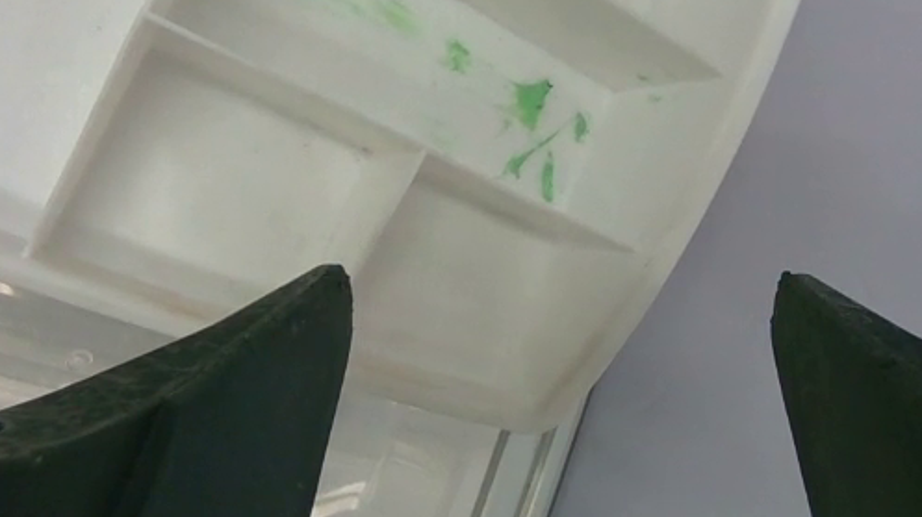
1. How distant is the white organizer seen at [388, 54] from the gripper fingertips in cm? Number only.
10.1
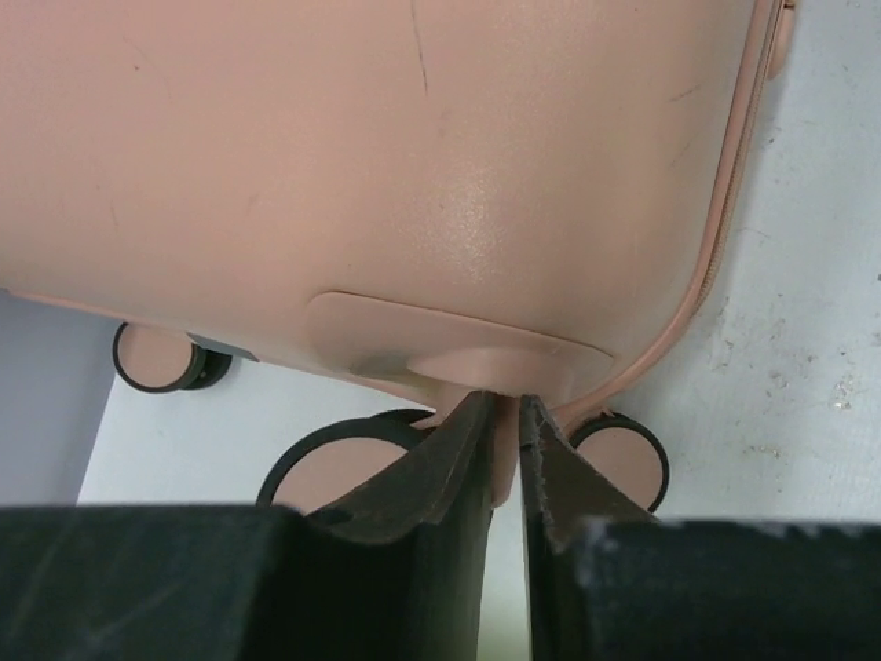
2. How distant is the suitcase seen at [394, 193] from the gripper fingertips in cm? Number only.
5.7
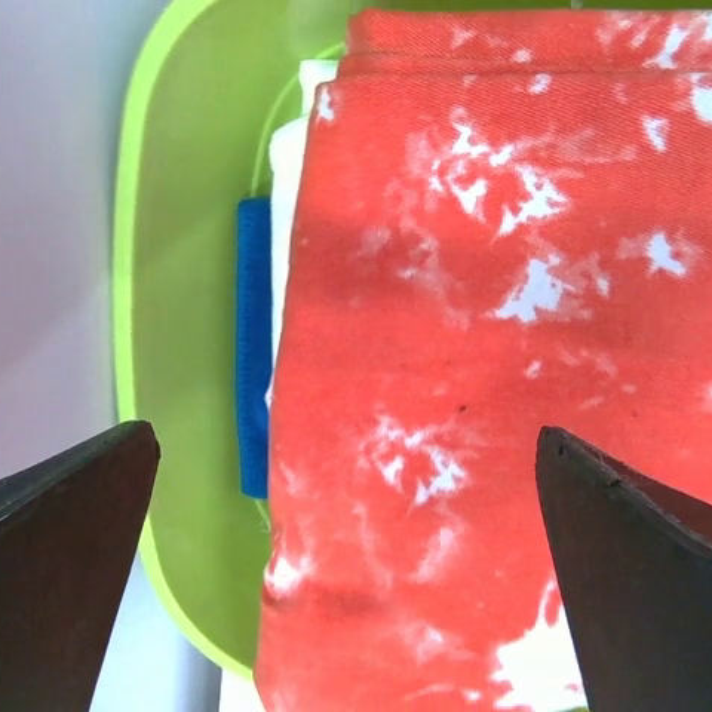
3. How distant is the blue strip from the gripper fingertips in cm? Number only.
14.2
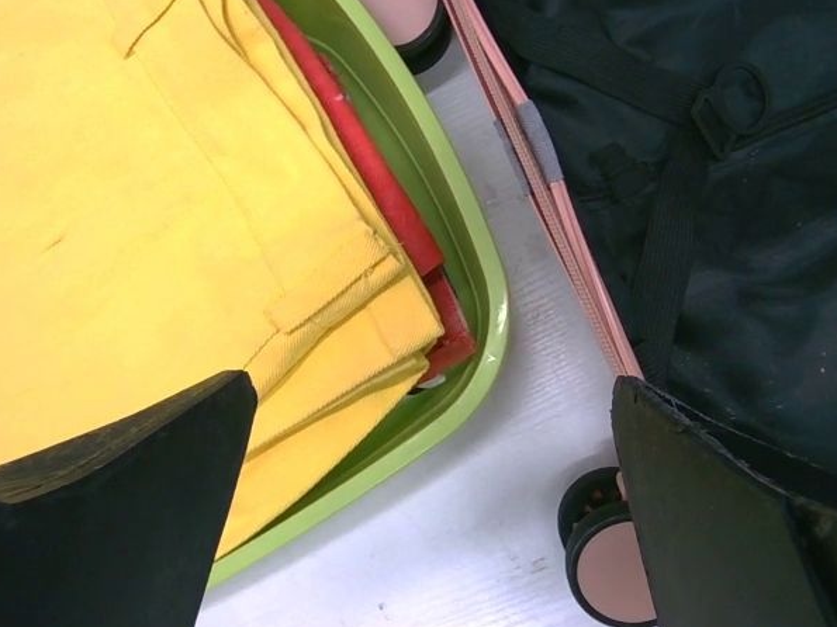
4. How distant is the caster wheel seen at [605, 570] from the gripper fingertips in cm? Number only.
15.5
